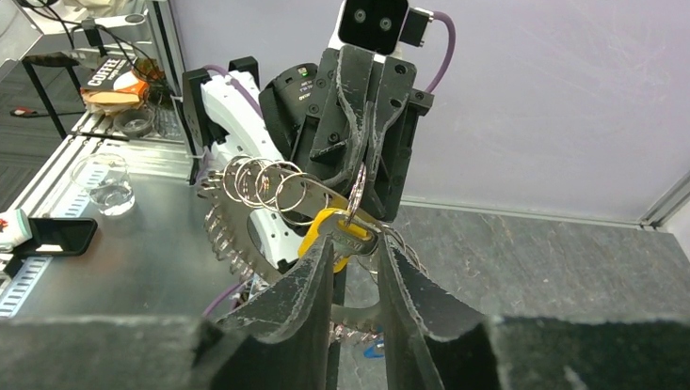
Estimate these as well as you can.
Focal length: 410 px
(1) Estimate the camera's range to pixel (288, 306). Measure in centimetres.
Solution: 8
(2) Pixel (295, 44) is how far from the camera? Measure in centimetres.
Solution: 66
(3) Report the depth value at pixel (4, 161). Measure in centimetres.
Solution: 189
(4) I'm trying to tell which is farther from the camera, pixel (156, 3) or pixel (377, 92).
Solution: pixel (156, 3)
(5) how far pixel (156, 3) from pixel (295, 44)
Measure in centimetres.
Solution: 21
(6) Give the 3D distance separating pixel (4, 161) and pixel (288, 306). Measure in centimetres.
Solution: 238
